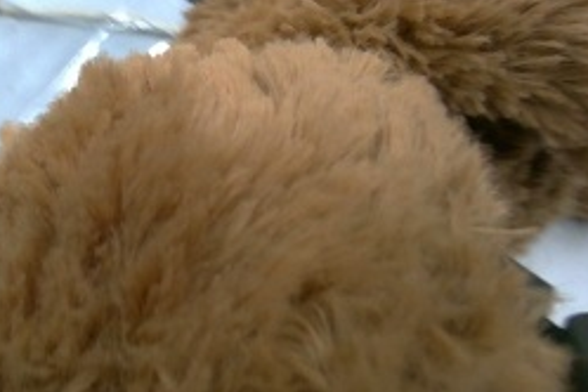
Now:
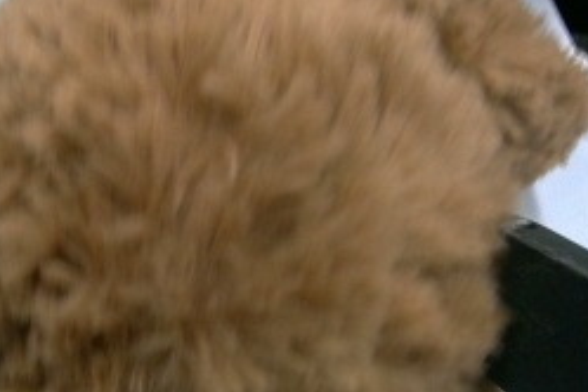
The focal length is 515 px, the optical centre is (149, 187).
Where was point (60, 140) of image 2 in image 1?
[303, 273]
